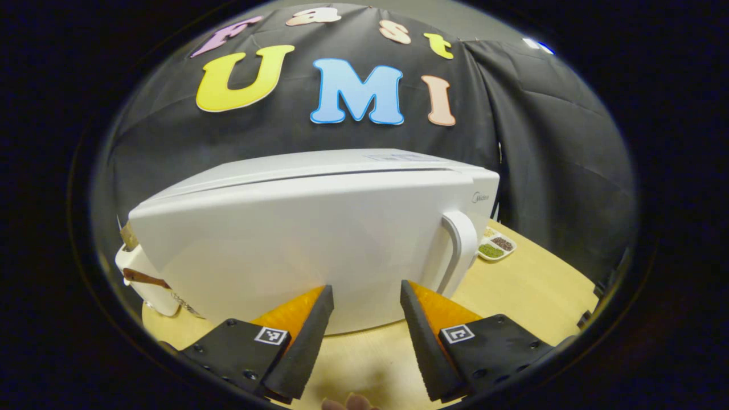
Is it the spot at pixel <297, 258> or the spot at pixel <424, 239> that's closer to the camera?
spot at pixel <297, 258>
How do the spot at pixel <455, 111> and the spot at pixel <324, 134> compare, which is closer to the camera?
spot at pixel <324, 134>
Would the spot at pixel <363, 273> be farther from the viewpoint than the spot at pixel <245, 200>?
yep
